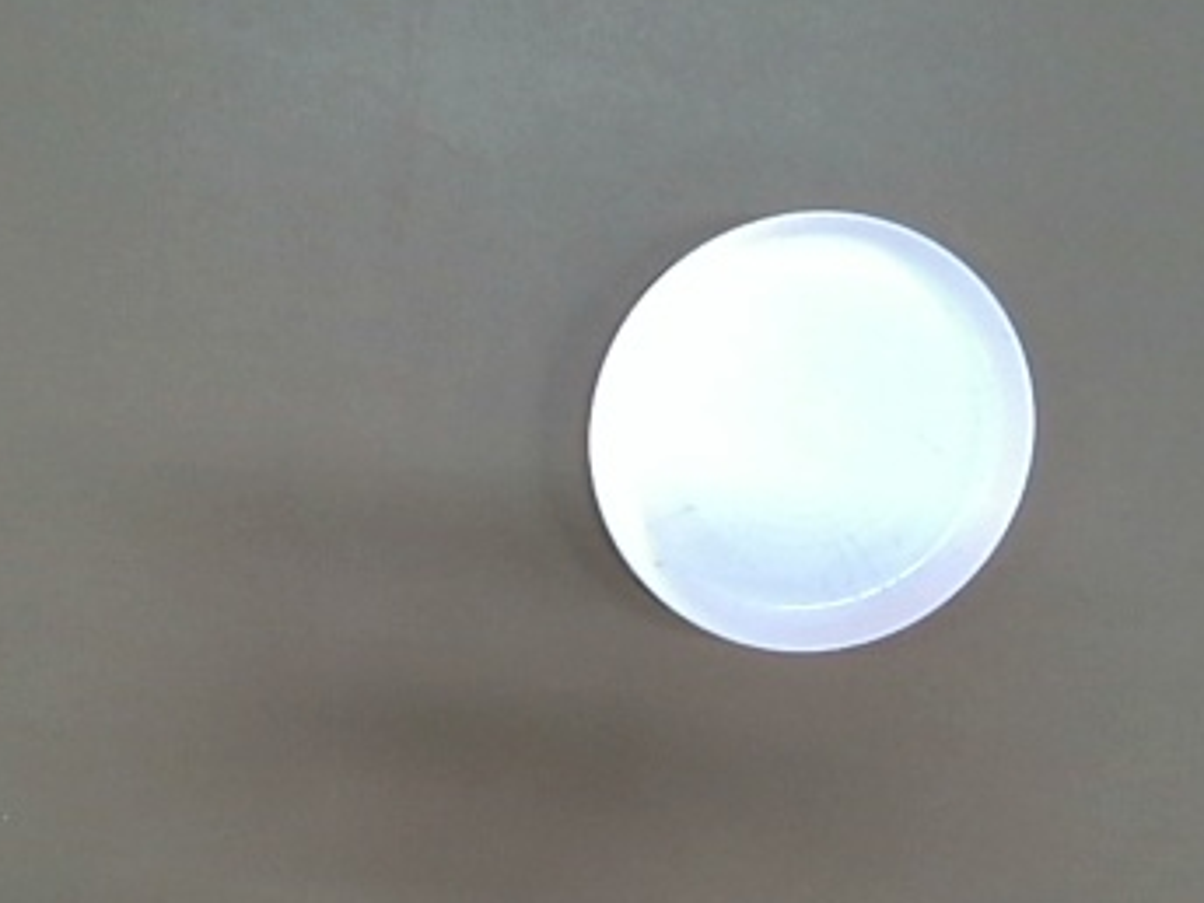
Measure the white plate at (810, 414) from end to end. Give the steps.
Physical size ≈ 18.7 cm
Endpoints: (653, 590), (972, 271)
Size in the image = √((972 - 653)² + (590 - 271)²) = 451 px
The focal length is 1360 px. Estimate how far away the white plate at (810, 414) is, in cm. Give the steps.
Distance = focal length · physical size / size in the image = 1360 · 18.7 / 451 = 56.4 cm
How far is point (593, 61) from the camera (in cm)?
55.1
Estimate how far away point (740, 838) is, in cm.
63.2
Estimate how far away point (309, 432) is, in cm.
59.1
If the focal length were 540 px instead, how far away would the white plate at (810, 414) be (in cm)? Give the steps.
Distance = focal length · physical size / size in the image = 540 · 18.7 / 451 = 22.4 cm
